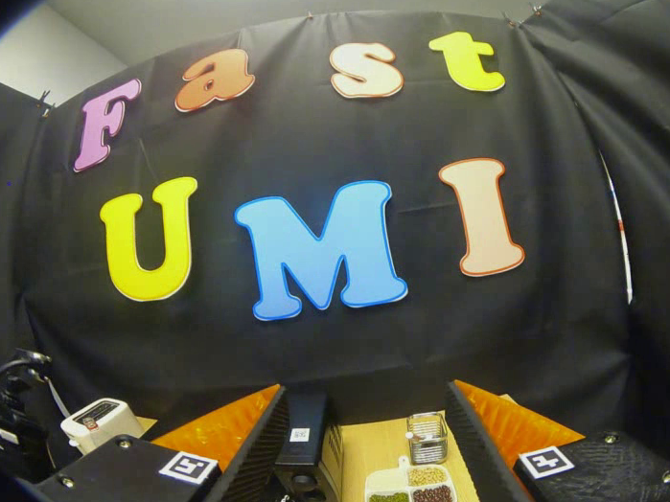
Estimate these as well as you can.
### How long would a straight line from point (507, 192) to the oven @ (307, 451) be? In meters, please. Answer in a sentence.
Going straight from point (507, 192) to the oven @ (307, 451) covers 0.755 metres.

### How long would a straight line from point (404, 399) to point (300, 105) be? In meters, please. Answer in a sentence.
Going straight from point (404, 399) to point (300, 105) covers 0.859 metres.

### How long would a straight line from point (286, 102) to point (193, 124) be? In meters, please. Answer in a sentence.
Going straight from point (286, 102) to point (193, 124) covers 0.253 metres.

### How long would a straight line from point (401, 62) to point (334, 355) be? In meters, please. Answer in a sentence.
Going straight from point (401, 62) to point (334, 355) covers 0.900 metres.

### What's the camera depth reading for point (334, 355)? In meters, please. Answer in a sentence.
The distance from the camera to point (334, 355) comes out to 0.662 metres.

